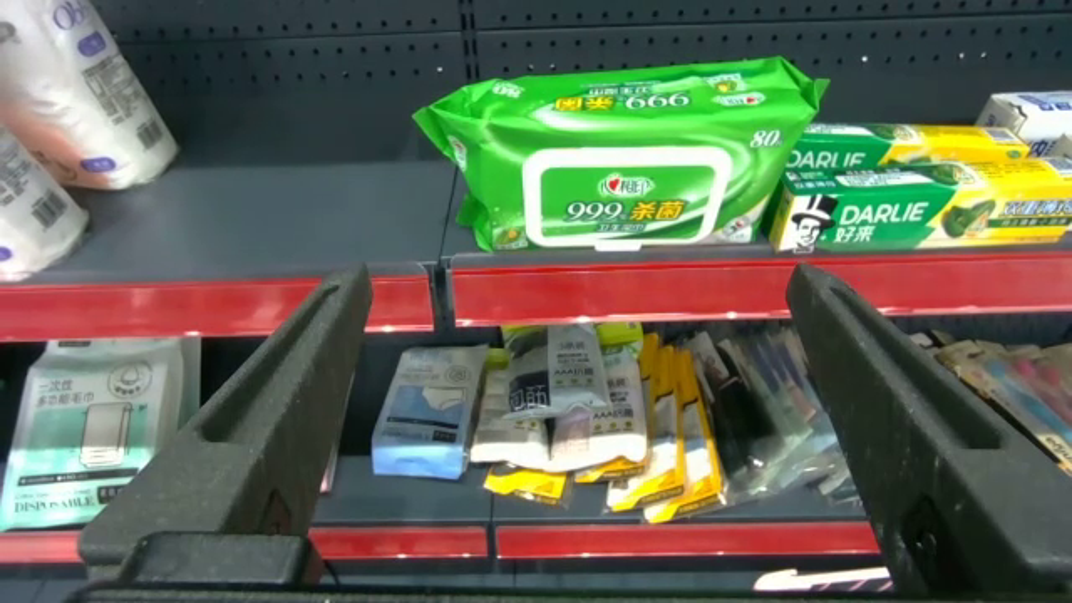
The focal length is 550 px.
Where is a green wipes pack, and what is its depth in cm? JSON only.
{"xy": [615, 159], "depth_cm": 31.5}
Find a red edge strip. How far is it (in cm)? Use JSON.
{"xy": [672, 538], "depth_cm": 73.6}
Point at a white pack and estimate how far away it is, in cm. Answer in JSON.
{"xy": [79, 114], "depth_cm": 41.2}
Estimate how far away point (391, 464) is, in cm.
71.6
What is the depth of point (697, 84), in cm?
33.2
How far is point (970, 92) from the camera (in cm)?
56.0
